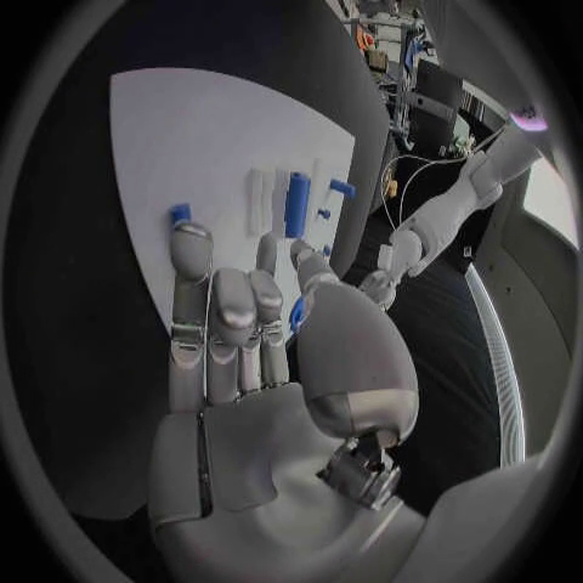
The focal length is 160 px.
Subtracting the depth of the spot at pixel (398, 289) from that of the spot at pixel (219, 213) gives -46.1 inches.
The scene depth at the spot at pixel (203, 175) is 4.2 inches.
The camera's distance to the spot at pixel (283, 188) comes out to 7.2 inches.
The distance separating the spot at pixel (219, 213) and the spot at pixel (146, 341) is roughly 4.7 inches.
